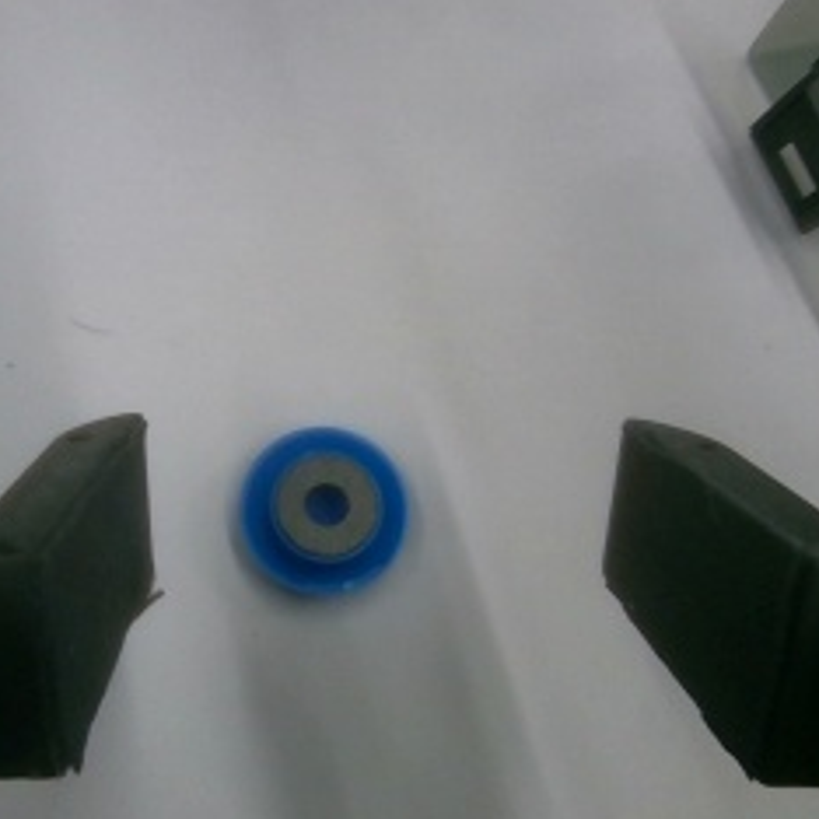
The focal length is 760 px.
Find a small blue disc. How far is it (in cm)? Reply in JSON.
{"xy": [323, 509], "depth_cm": 13.4}
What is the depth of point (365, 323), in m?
0.151
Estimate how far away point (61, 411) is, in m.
0.141
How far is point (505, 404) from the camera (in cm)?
14.8
